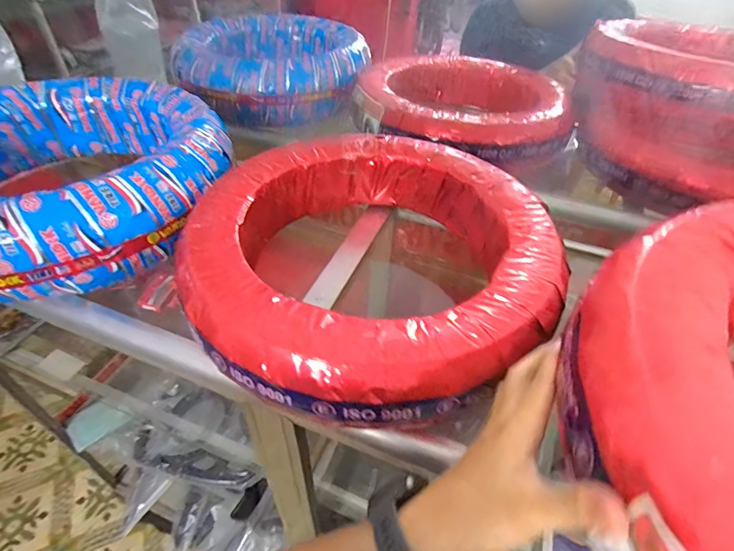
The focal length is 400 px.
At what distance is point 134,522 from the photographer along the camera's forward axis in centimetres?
122.5

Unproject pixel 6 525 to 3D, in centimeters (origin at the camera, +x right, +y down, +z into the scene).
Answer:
(-115.4, 79.9, 128.8)

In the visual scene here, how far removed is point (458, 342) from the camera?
13.04 inches

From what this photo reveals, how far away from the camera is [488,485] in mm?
242

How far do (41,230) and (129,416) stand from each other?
0.879 m

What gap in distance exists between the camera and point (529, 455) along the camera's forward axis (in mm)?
244

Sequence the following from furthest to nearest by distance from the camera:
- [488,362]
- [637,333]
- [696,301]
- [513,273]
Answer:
[513,273], [488,362], [696,301], [637,333]

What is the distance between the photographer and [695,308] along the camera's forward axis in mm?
245

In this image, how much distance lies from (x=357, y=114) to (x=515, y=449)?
658 millimetres

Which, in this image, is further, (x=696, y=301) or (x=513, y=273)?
(x=513, y=273)

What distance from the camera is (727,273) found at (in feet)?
0.883

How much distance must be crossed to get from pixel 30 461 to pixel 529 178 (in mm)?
1826

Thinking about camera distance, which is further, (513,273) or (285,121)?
(285,121)

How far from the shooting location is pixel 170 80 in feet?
3.090

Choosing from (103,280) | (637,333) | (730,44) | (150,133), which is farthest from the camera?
(730,44)

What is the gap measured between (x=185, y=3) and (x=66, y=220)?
82.71 inches

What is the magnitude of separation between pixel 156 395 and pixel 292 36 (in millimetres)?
1008

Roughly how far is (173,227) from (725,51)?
101.0 centimetres

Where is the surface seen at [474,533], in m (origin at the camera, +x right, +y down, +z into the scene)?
(0.063, 0.150, 0.235)

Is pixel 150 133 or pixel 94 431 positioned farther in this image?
pixel 94 431

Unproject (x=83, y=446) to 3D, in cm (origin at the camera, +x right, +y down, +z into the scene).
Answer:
(-73.6, 44.5, 104.5)

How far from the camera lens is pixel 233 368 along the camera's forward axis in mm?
348

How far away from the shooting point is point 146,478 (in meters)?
1.277
